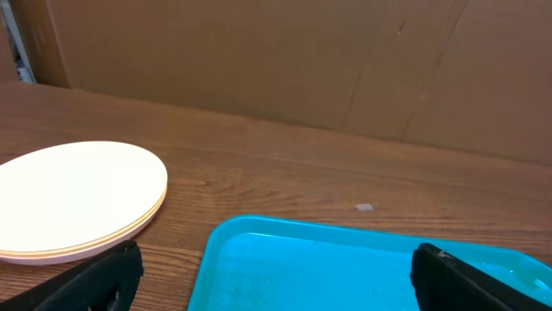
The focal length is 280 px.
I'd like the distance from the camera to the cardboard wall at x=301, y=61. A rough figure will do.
I'd say 56 centimeters.
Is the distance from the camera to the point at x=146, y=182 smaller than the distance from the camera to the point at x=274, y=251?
No
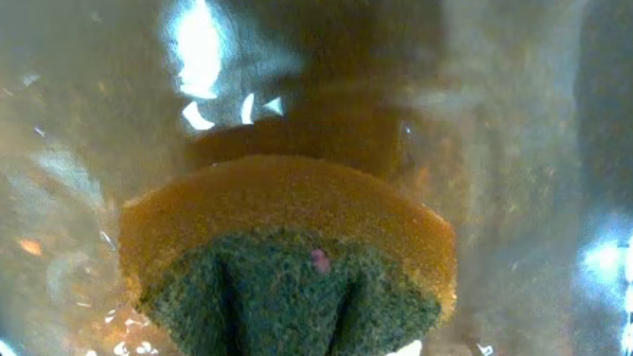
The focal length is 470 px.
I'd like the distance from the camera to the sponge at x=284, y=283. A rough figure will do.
I'd say 7 centimeters.
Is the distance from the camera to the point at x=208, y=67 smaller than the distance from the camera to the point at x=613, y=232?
Yes
